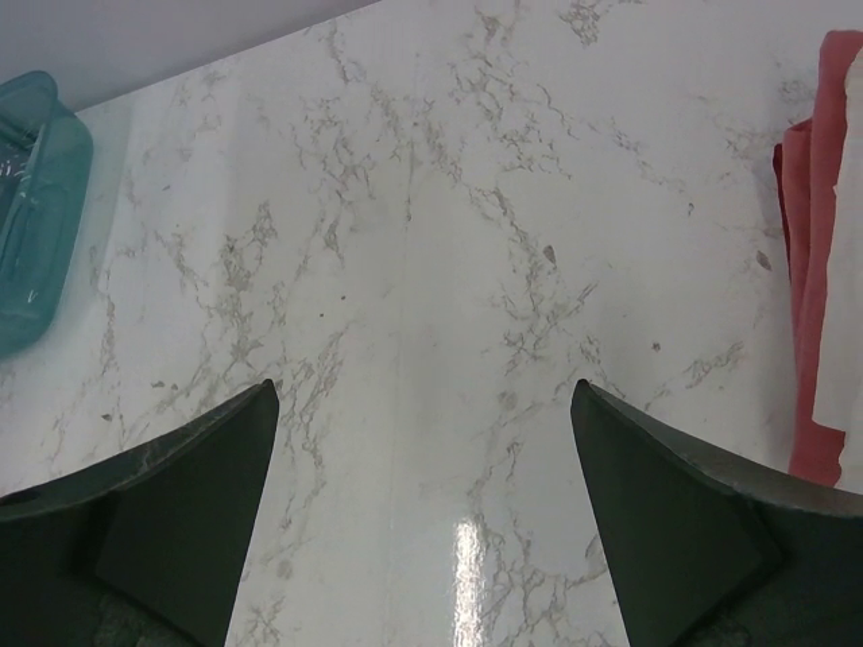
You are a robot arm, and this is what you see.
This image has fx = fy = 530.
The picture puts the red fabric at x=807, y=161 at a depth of 27 cm.
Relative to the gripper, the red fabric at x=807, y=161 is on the right.
